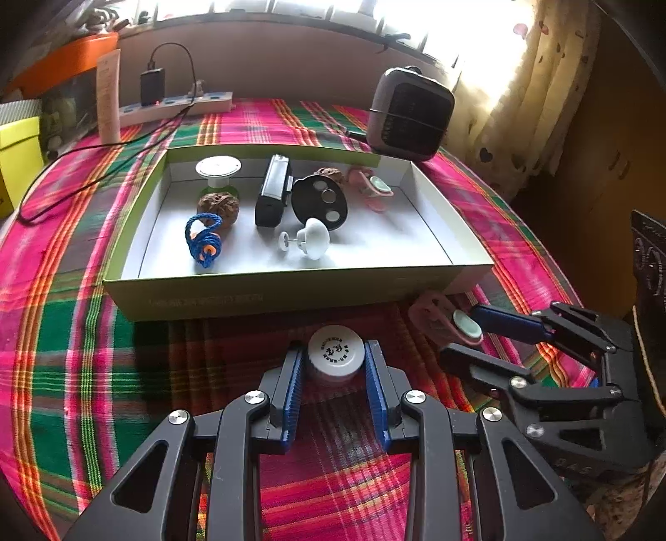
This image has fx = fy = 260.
quick q: the point at (x=518, y=169) farther from cam than the point at (x=435, y=295)?
Yep.
What's the camera-distance offset of the point at (x=366, y=201) beyond the point at (x=460, y=278)? A rough figure will do. Use a full sentence.
The point at (x=366, y=201) is farther from the camera than the point at (x=460, y=278) by 64 mm.
How distant is the point at (x=474, y=367) from the point at (x=460, y=278)? A rough figure will do. Reply in plain English.
Straight-line distance, the point at (x=460, y=278) to the point at (x=474, y=367): 70 mm.
Camera-wise, the point at (x=479, y=251) or the point at (x=132, y=321), which is closer? Use a full sentence.
Of the point at (x=132, y=321) and the point at (x=479, y=251), the one nearer the lens is the point at (x=132, y=321).
Report the depth value at the point at (x=474, y=367). A rough figure will do. Use a full sentence.
From the viewpoint of this photo, the point at (x=474, y=367) is 110 mm away.
How far do you reckon the point at (x=479, y=251) is from the point at (x=435, y=295)? A rough figure will do. Use a full sentence.
The segment joining the point at (x=479, y=251) and the point at (x=435, y=295) has a length of 61 mm.
